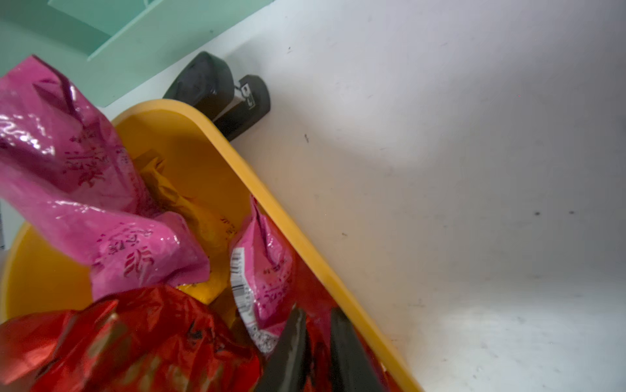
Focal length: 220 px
Which is the more distant of the spot at (101, 28) and the spot at (515, 67)?
A) the spot at (515, 67) B) the spot at (101, 28)
Answer: B)
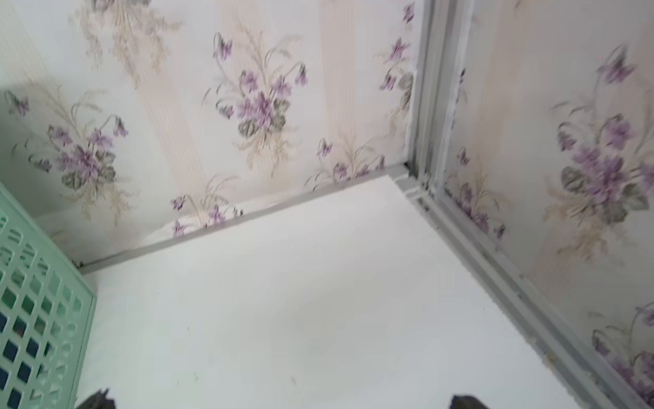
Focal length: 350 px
Which is the more distant of the spot at (422, 350) and the spot at (435, 36)?
A) the spot at (435, 36) B) the spot at (422, 350)
Answer: A)
